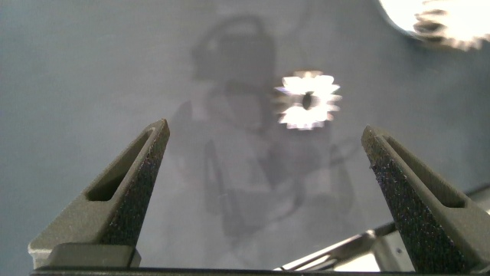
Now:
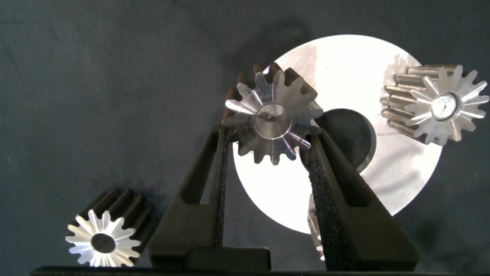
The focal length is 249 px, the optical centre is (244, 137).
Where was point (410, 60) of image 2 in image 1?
out of view
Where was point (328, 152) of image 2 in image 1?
on the gripper
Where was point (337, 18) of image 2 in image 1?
out of view
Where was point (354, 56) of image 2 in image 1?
out of view
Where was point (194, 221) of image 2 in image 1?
on the gripper
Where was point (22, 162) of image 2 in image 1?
out of view
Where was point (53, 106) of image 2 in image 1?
out of view
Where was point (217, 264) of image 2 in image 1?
on the gripper
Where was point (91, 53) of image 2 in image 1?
out of view
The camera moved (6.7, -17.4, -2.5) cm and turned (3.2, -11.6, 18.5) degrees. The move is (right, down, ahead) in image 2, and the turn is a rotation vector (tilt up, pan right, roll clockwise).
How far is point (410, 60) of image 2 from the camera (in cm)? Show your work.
Same point in image 1: out of view, so can't triangulate
Depth ≈ 15.0 cm
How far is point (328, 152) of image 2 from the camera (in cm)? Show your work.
Same point in image 1: it moves with the camera, so can't triangulate
Depth ≈ 10.2 cm
